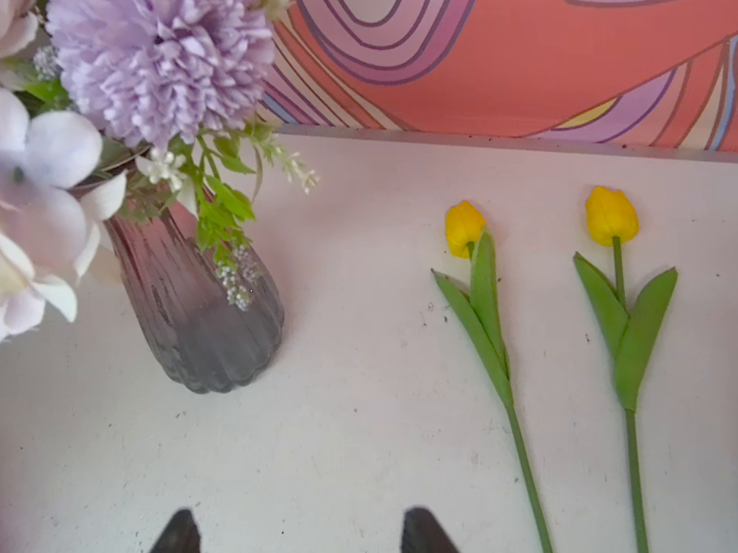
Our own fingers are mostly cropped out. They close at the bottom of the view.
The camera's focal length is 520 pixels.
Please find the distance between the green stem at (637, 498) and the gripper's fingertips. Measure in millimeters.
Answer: 305 mm
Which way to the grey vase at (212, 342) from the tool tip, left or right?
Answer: left
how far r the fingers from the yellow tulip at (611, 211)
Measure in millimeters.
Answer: 403 mm
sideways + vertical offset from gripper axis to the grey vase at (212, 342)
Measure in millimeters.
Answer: left 61 mm and down 126 mm
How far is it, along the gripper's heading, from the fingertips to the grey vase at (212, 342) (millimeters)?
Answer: 224 mm
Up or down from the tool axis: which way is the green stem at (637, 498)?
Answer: down
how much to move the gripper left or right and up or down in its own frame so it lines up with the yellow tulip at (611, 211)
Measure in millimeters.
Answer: right 244 mm and down 72 mm
